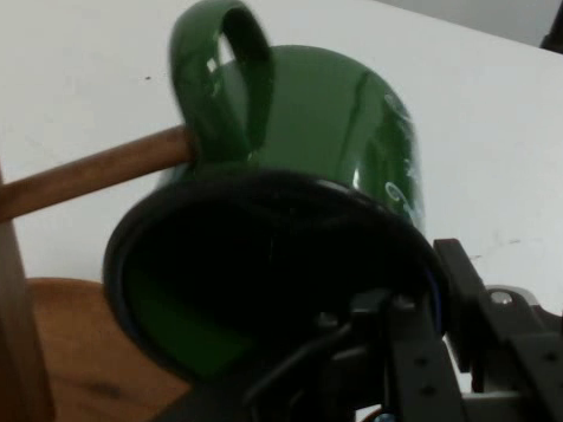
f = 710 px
Seen from the camera, of the spot at pixel <173, 383> and the spot at pixel <130, 91> the further one is the spot at pixel <130, 91>.
The camera sees the spot at pixel <512, 400> at a depth of twelve centimetres.
In this image, the depth of the spot at pixel <557, 203> is roughly forty-three centimetres.
Of the spot at pixel <89, 134> and the spot at pixel <425, 99>, the one nearer the lens is the spot at pixel <89, 134>.
The spot at pixel <253, 420> is at a depth of twelve centimetres.
